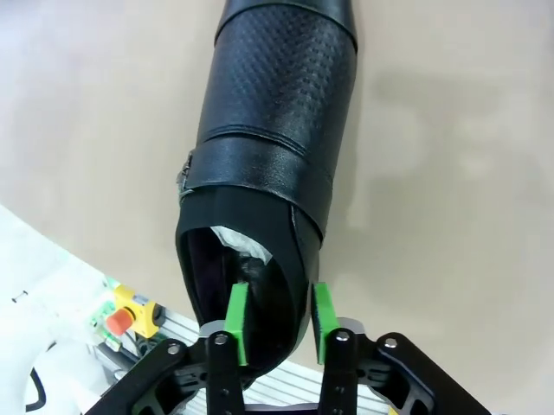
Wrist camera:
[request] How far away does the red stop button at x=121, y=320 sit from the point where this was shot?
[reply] 44.6 centimetres
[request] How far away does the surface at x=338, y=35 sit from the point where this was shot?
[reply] 14.0 centimetres
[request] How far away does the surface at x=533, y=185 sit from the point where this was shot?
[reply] 15.6 centimetres
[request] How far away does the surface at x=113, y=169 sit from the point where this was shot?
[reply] 26.7 centimetres
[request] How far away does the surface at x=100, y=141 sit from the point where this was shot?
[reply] 26.2 centimetres
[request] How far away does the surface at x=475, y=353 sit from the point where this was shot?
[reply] 20.8 centimetres
